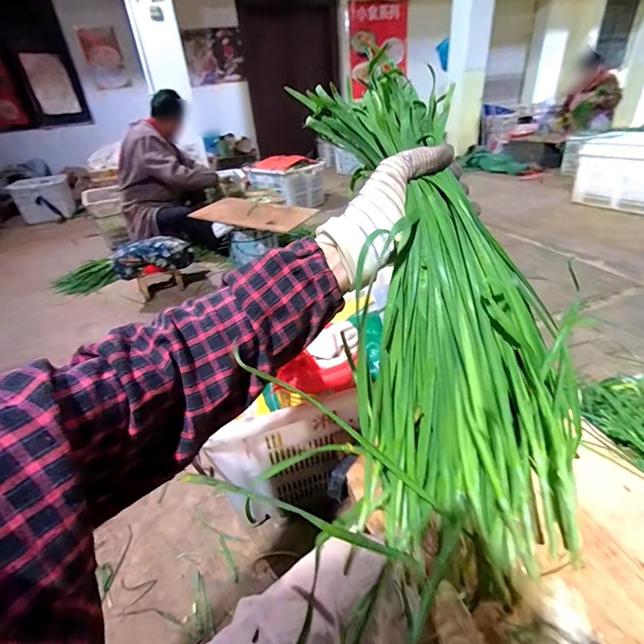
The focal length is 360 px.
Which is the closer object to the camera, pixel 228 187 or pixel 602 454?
pixel 602 454

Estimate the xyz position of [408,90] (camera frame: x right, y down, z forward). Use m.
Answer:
(0.083, -0.224, 0.345)

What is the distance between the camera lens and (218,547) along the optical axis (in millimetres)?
754

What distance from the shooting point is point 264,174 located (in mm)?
2556

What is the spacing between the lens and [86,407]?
0.217 m

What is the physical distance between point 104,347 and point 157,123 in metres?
2.054

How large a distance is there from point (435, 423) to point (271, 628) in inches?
12.01

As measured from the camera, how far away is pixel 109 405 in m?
0.230

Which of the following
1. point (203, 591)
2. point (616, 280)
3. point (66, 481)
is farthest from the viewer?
point (616, 280)

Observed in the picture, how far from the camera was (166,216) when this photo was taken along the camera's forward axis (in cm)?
196.6

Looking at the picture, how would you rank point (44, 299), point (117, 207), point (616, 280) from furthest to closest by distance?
point (117, 207) > point (44, 299) > point (616, 280)

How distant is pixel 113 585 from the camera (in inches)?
27.96

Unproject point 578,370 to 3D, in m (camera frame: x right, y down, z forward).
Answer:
(0.768, 0.145, 1.069)

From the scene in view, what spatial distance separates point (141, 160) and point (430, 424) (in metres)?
2.111

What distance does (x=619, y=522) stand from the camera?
510 mm

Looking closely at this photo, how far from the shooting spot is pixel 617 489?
0.544 meters

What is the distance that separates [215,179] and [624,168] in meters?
2.226

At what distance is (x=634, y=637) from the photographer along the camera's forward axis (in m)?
0.405

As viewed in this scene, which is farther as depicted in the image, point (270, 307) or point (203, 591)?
point (203, 591)

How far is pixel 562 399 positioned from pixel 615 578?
0.344 metres

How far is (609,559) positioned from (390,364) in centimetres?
45.2

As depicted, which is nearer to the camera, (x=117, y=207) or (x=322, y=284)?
(x=322, y=284)

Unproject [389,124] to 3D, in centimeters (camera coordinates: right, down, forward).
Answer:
(6.4, -18.6, 33.5)
